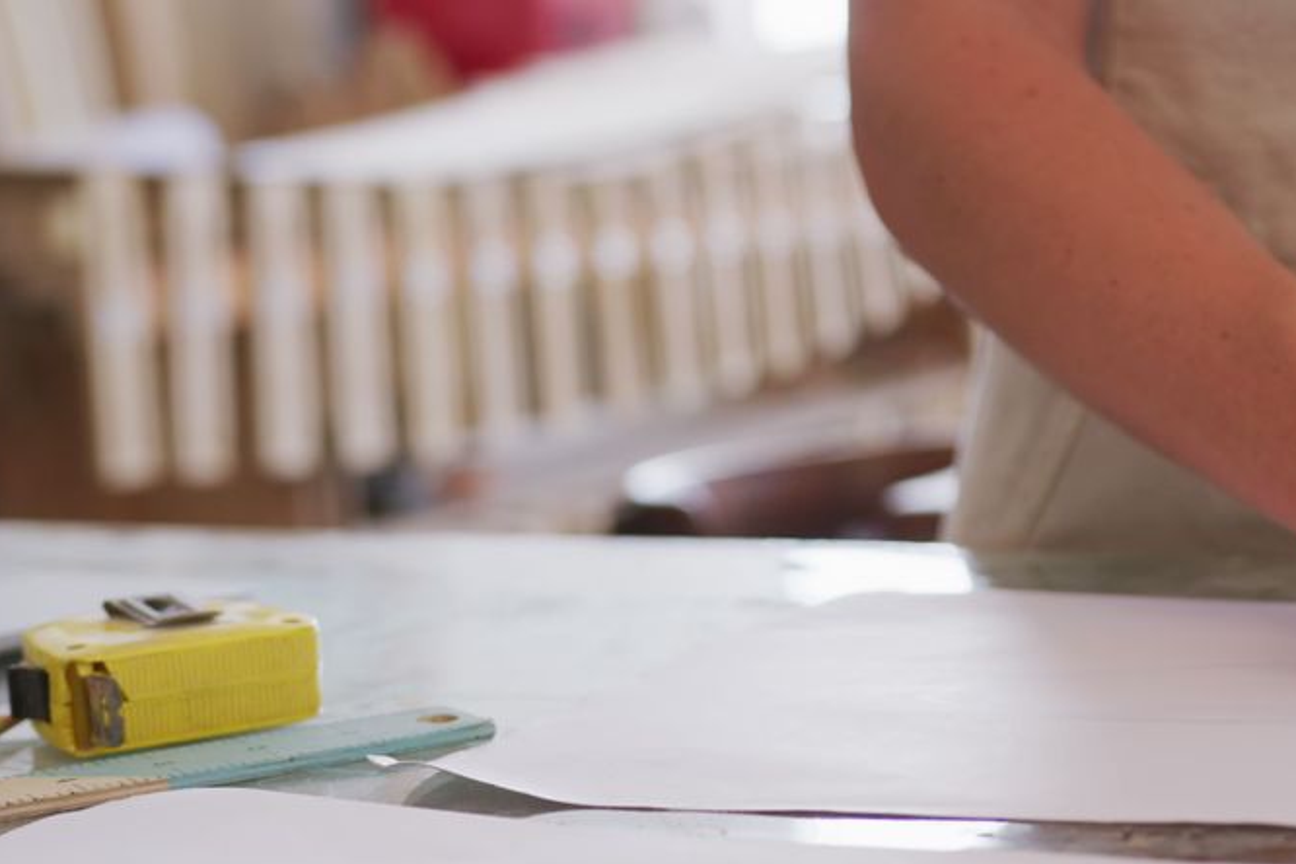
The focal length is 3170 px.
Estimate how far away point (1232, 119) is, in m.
1.085
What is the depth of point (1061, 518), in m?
1.128
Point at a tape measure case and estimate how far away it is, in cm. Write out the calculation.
Location: (166, 676)
Endpoints: (8, 689), (320, 658)
Size in pixels = √((320 − 8)² + (689 − 658)²) = 314 px
True size ≈ 7.7 cm
Depth = focal length × true size / size in pixels = 3170 × 7.7 / 314 = 77.7 cm
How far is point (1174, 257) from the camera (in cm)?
93.7
